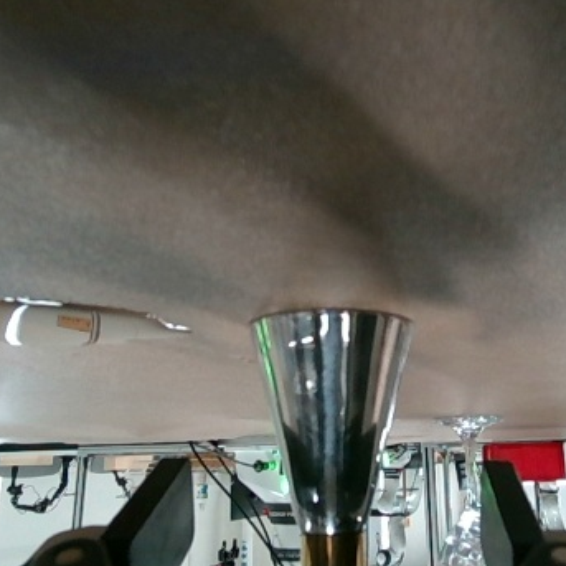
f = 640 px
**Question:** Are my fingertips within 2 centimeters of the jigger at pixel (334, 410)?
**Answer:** no

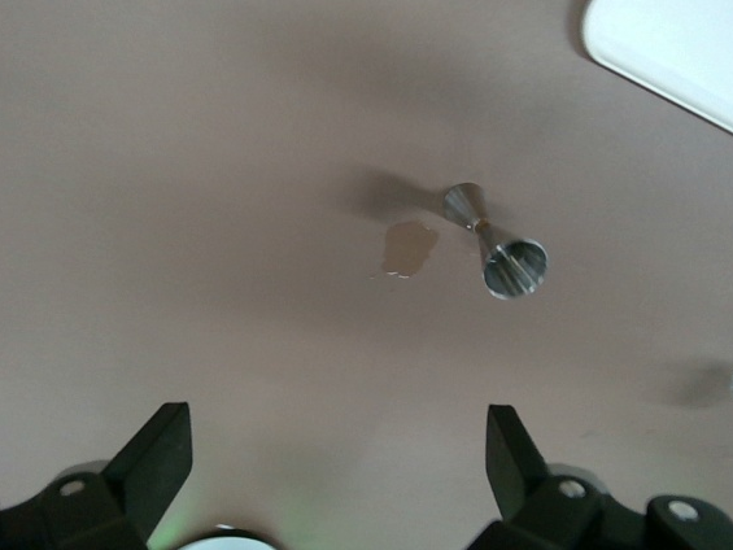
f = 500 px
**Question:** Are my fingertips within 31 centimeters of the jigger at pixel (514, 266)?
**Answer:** yes

